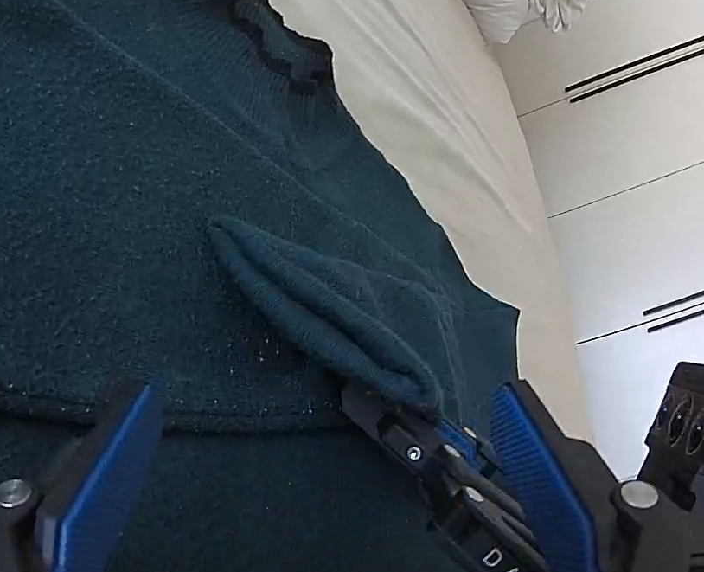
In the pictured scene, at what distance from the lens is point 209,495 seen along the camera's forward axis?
0.493ft

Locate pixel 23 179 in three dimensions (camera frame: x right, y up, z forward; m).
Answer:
(-0.084, 0.026, 0.116)

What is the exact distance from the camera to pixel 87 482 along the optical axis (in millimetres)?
72

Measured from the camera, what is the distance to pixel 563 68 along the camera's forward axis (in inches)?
78.06

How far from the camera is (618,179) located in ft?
5.75

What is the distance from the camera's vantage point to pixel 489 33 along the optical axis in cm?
121.3

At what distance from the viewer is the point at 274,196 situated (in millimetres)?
213

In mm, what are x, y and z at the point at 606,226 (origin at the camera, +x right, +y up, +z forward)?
(914, 198, 1740)

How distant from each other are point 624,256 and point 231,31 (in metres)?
1.77

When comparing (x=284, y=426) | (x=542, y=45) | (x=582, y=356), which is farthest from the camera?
(x=542, y=45)

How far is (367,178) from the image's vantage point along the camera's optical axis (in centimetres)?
31.8

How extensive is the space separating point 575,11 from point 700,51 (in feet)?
3.33

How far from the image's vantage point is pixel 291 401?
0.19 metres

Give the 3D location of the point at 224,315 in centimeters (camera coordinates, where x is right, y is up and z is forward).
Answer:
(-4.2, -1.0, 17.4)

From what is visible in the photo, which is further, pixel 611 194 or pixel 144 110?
pixel 611 194

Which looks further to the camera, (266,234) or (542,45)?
(542,45)

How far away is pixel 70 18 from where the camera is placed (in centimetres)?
13.6

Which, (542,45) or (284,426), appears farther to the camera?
(542,45)

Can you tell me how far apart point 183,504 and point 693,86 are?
2214 millimetres

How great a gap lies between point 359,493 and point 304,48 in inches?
9.11

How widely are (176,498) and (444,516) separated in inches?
3.84

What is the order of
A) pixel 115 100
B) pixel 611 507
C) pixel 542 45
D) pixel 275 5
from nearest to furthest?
pixel 611 507
pixel 115 100
pixel 275 5
pixel 542 45

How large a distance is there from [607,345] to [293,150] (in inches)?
65.77
